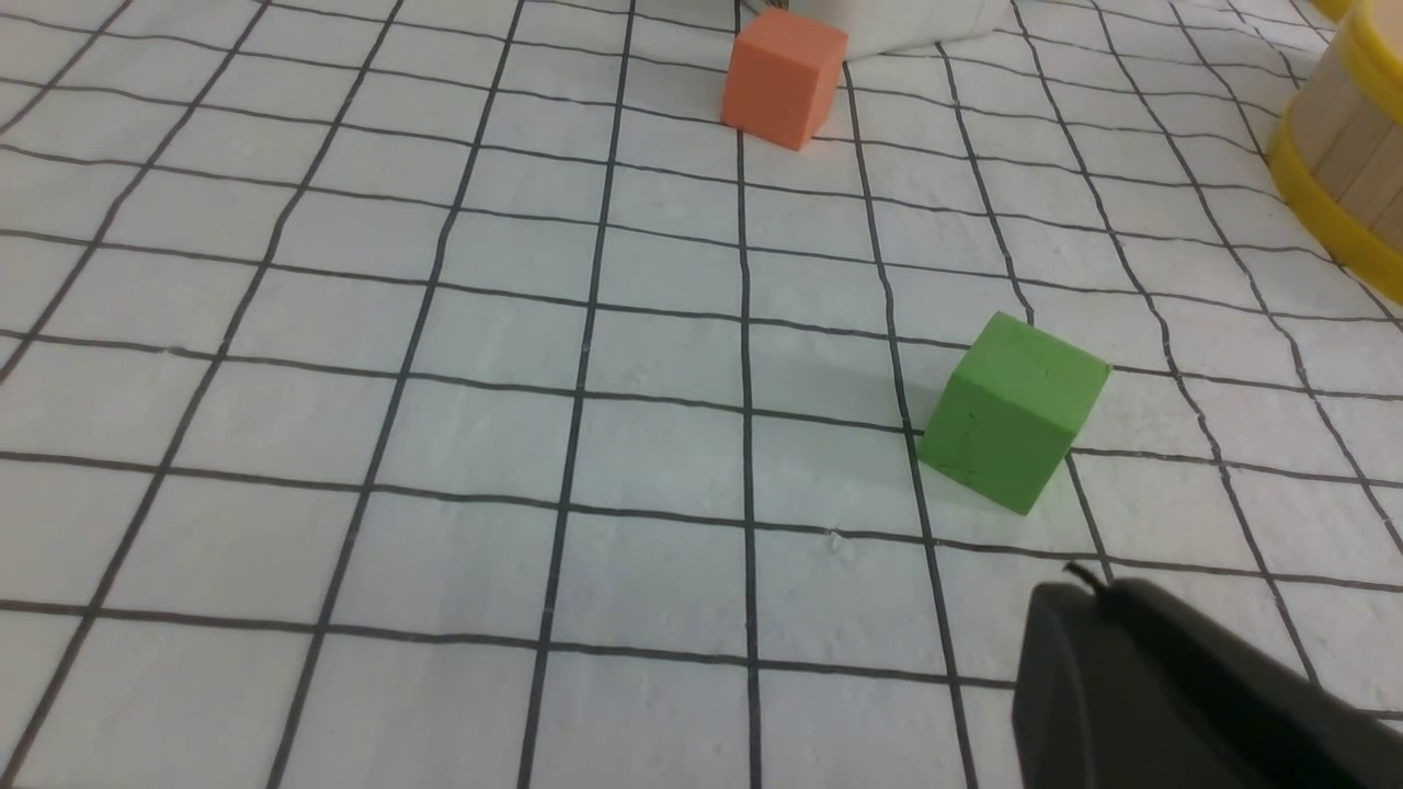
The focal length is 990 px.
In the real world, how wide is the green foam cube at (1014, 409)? Just about 0.035 m.
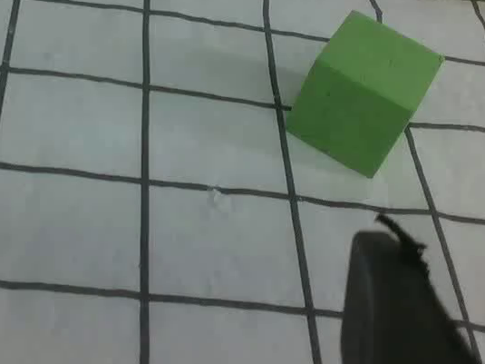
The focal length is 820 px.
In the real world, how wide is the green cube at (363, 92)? Just about 0.035 m.
